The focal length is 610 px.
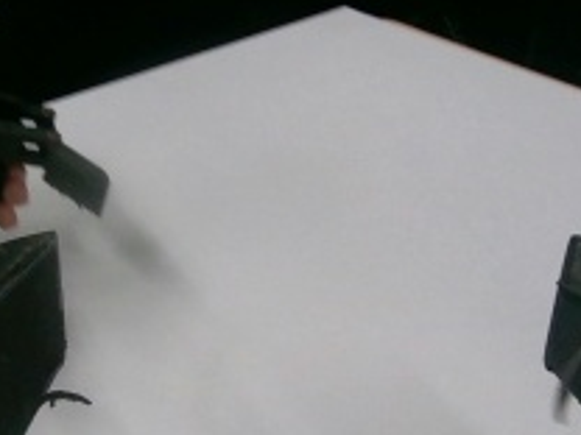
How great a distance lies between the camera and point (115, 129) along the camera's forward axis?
513 mm

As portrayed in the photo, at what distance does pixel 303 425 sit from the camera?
0.901ft

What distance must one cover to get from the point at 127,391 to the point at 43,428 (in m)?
0.04

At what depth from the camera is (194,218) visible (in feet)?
1.33

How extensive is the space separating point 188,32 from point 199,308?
1.04m

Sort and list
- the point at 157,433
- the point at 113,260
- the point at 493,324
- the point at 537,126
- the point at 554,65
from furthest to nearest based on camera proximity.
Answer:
the point at 554,65, the point at 537,126, the point at 113,260, the point at 493,324, the point at 157,433

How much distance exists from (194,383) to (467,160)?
0.26m

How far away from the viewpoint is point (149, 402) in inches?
11.35

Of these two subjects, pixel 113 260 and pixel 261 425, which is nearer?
pixel 261 425

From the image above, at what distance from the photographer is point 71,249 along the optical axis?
386 millimetres

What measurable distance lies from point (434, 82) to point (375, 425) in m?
0.35

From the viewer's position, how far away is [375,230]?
385mm

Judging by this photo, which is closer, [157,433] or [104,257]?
[157,433]

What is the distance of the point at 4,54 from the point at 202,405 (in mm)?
952

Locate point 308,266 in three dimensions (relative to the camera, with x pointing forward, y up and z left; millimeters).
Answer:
(362, -29, -10)

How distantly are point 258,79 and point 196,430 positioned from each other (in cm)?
37.5

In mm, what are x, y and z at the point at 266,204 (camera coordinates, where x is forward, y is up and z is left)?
(412, 8, 17)

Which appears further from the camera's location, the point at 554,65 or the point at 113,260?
the point at 554,65

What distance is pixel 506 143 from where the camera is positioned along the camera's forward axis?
1.492ft

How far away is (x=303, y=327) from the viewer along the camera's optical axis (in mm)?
323

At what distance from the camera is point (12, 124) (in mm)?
320

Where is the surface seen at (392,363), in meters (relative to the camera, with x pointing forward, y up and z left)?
(0.300, -0.072, -0.050)

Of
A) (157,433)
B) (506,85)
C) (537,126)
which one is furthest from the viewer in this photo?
(506,85)
